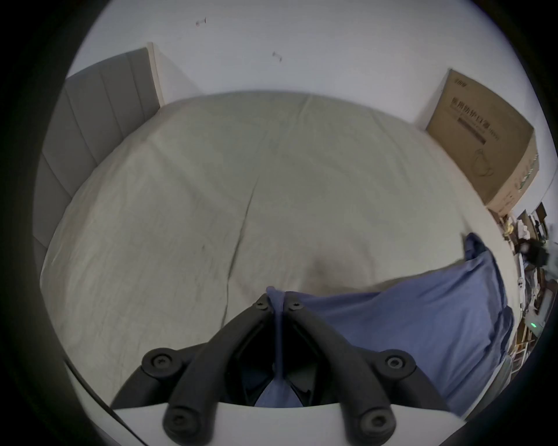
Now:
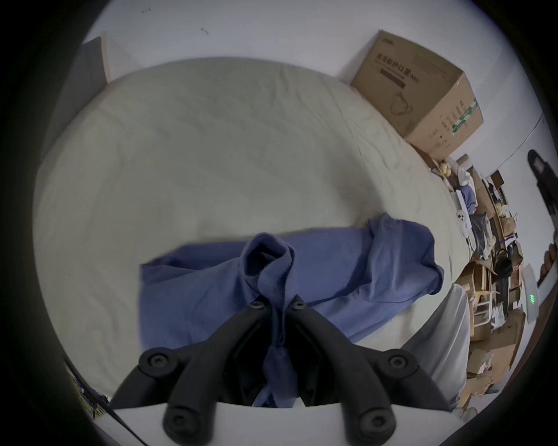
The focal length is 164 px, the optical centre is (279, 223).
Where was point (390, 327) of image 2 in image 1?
out of view
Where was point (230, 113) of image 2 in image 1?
[379, 221]
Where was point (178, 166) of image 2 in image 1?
hidden
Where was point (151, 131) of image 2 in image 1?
[270, 250]
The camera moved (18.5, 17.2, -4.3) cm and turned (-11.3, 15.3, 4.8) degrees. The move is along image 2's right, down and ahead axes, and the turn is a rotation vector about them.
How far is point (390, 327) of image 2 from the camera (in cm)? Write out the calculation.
Same point in image 1: out of view, so can't triangulate
Depth ≈ 19.3 cm
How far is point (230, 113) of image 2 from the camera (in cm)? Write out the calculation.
Same point in image 1: (379, 221)
Lens distortion: too large to triangulate
Depth ≈ 28.2 cm
